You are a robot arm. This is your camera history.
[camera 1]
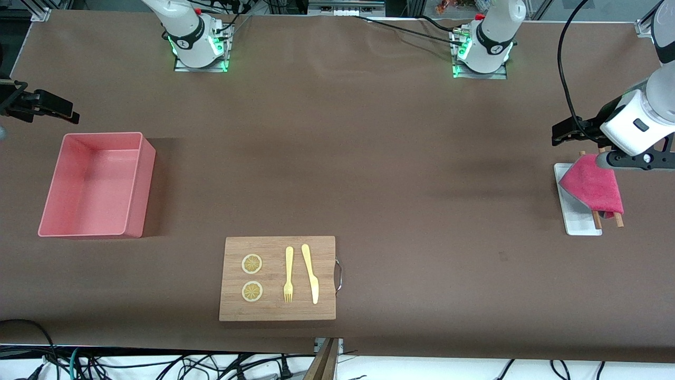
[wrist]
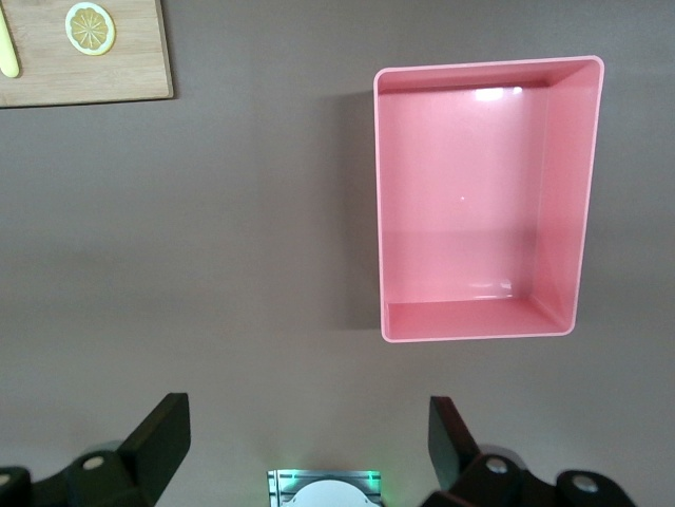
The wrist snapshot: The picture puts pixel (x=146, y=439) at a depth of 117 mm.
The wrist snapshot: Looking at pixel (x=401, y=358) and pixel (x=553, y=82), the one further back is pixel (x=401, y=358).
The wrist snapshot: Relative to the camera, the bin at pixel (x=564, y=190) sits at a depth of 500 mm.
